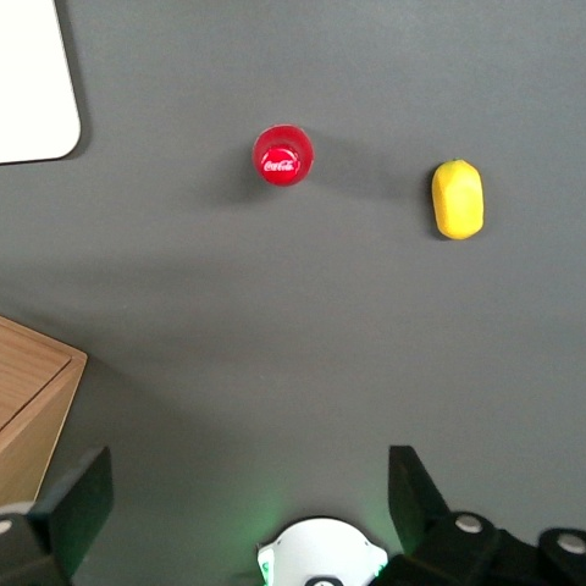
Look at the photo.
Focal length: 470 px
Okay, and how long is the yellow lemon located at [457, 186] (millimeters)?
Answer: It measures roughly 78mm.
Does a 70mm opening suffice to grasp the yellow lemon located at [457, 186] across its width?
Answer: Yes
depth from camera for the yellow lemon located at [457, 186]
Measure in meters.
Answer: The yellow lemon located at [457, 186] sits about 0.459m away.
